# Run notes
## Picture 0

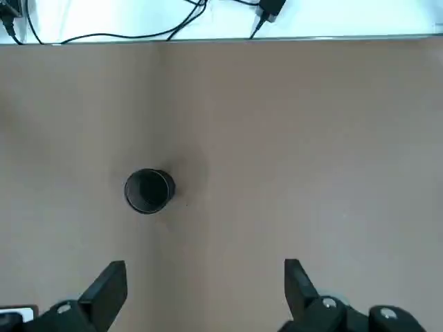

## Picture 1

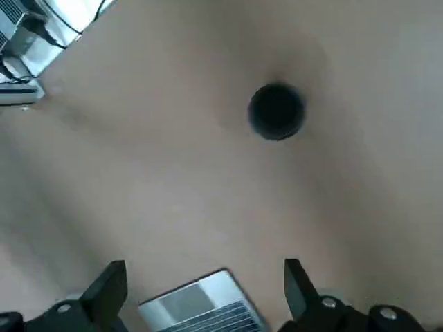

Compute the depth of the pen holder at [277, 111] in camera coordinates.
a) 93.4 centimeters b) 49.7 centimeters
b)
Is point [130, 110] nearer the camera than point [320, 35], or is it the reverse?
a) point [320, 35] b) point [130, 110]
a)
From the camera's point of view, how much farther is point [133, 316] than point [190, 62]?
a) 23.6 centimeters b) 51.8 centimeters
a)
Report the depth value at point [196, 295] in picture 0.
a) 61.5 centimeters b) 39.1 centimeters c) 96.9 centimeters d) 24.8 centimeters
a)
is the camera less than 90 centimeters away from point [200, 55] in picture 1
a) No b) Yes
b)
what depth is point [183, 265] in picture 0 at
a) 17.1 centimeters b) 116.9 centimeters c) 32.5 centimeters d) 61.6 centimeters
d)
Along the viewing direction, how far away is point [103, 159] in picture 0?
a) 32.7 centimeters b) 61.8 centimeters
b)
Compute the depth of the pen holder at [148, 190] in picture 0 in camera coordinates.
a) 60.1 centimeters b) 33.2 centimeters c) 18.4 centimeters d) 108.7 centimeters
a)
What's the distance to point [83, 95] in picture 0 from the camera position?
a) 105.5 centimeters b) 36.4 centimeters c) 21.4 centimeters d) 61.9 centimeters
d)
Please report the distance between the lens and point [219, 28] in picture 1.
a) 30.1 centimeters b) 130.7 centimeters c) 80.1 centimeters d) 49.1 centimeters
d)
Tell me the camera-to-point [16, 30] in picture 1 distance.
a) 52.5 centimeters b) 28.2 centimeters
a)
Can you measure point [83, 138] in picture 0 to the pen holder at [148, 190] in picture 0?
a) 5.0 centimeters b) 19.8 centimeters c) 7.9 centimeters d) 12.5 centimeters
b)
